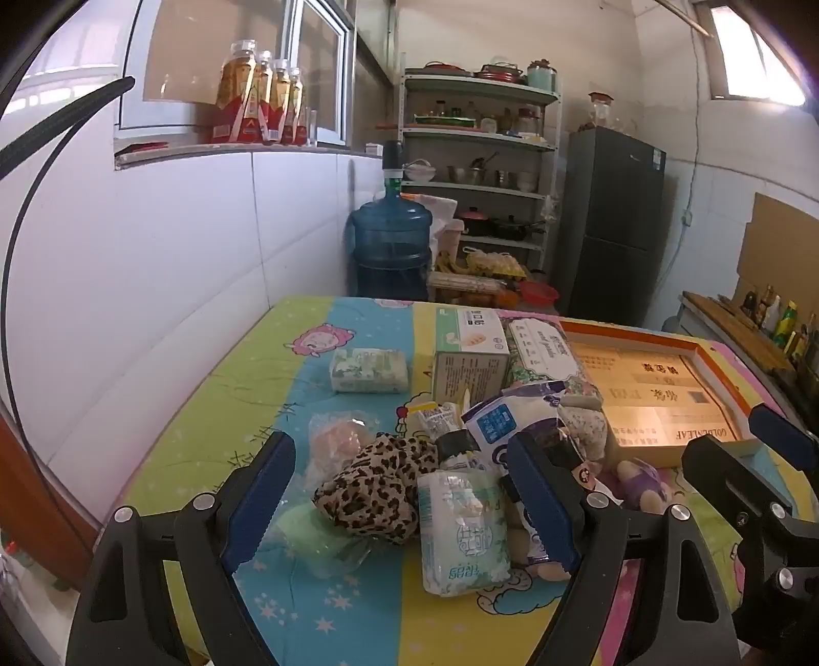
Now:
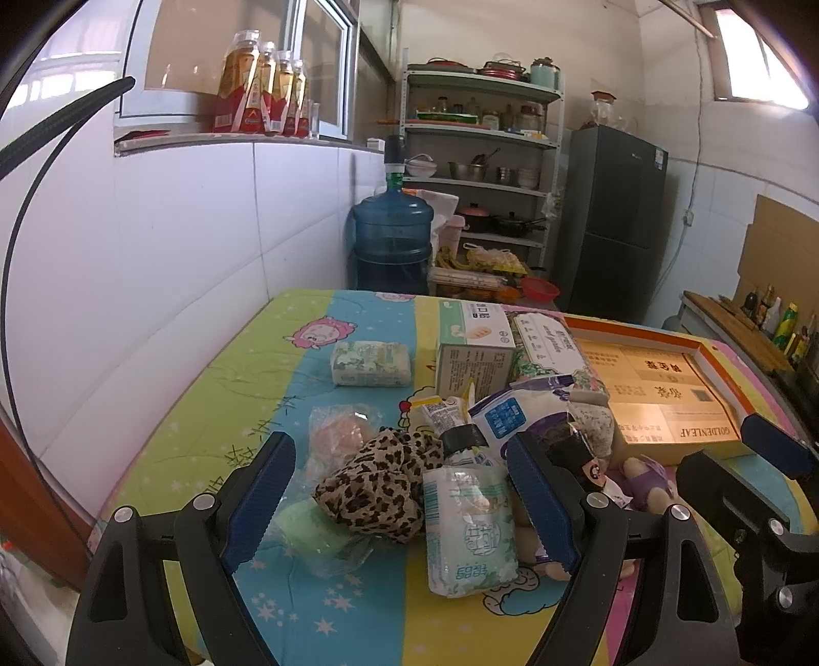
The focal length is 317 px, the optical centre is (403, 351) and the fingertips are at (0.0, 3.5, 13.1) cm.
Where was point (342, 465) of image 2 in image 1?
[340, 470]
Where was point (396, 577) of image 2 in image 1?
[393, 577]
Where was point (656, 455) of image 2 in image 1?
[650, 458]
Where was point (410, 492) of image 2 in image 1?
[405, 495]
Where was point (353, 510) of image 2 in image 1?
[350, 513]
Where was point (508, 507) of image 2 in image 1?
[500, 510]
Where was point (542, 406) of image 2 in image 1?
[533, 412]
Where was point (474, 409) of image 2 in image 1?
[466, 415]
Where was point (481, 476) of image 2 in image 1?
[474, 480]
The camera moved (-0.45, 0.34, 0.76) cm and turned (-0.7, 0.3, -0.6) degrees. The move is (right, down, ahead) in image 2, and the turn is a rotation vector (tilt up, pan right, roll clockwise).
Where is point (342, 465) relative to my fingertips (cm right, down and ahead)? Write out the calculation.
Match in image 1: (340, 470)
Lens distortion: small
Without the rotation = (340, 470) rotated by (0.7, -0.3, 0.6) degrees = (337, 465)
Disparity in x = 337 - 342 = -5 px, too small to triangulate
Depth by eye ~ 20.2 cm
Right of the camera ~ -4.2 cm
Down from the camera ~ 7.8 cm
From the fingertips = (right, down, depth) - fingertips = (-4.2, 7.8, 20.2) - (0.0, 3.5, 13.1) = (-4.2, 4.3, 7.1) cm
Between the fingers? no
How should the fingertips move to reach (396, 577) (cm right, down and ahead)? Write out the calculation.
Match in image 1: (393, 577)
Lens distortion: too large to triangulate
Depth by eye ~ 16.0 cm
Right of the camera ~ -0.5 cm
Down from the camera ~ 14.0 cm
From the fingertips = (right, down, depth) - fingertips = (-0.5, 14.0, 16.0) - (0.0, 3.5, 13.1) = (-0.5, 10.5, 2.9) cm
Between the fingers? no
